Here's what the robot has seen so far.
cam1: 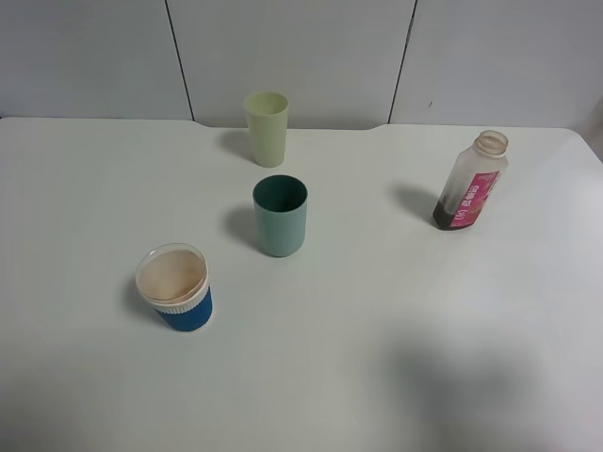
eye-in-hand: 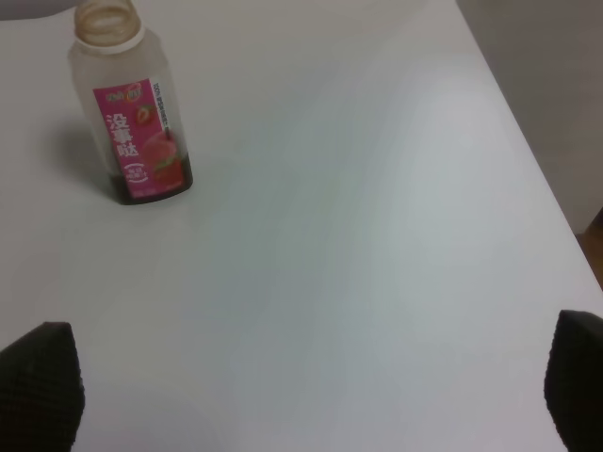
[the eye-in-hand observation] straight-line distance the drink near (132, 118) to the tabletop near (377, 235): 19.0 centimetres
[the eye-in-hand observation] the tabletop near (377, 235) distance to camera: 41.9 centimetres
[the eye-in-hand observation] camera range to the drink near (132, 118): 37.3 centimetres
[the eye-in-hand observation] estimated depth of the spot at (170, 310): 37.5 centimetres
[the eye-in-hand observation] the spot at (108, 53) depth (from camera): 34.0 centimetres
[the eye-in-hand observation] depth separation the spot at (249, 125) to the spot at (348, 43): 8.0 centimetres
